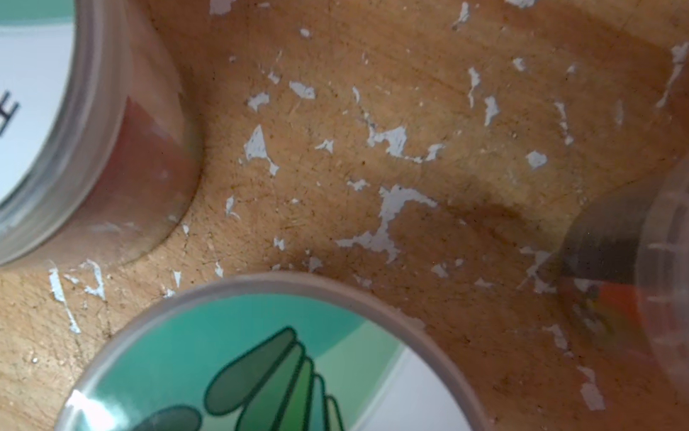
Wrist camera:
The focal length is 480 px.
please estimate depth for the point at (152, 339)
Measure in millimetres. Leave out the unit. 75
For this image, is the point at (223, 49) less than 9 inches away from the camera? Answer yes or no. Yes
